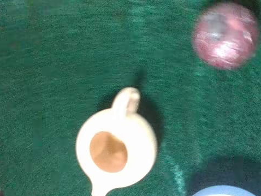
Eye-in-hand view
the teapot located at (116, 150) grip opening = 3.6 in
